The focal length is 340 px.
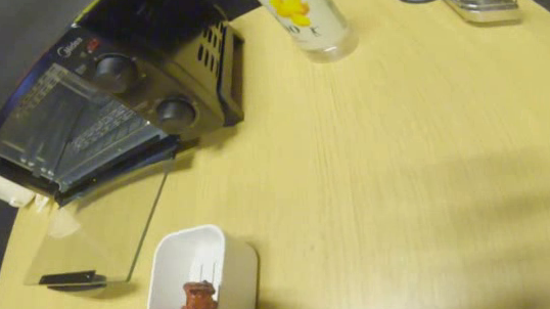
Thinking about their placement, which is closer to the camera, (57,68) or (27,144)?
(57,68)

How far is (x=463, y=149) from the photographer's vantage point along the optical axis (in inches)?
8.29

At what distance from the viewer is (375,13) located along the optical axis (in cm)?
34.9

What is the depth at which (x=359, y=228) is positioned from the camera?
0.715ft

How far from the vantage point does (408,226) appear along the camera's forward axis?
0.658 ft

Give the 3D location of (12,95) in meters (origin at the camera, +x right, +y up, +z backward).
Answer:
(-0.272, 0.092, -0.271)

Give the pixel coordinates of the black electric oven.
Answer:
[113, 108]

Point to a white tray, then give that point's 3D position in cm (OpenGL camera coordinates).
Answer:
(195, 272), at (-6.3, -10.9, -24.7)

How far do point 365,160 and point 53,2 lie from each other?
691 mm

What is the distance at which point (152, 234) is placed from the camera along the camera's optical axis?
323 millimetres

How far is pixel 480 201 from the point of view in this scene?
7.24 inches

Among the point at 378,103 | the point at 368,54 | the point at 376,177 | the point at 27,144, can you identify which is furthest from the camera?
the point at 27,144

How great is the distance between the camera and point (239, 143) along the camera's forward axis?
1.100 feet

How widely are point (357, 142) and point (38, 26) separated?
71.8 cm

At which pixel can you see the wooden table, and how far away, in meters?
[461,185], 0.197 meters

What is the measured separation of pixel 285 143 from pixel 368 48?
149 millimetres

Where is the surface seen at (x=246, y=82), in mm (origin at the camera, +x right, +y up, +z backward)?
(-30, 100, -393)

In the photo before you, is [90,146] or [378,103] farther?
[90,146]

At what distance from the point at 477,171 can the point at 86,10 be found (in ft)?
1.08

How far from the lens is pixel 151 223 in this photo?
335 mm
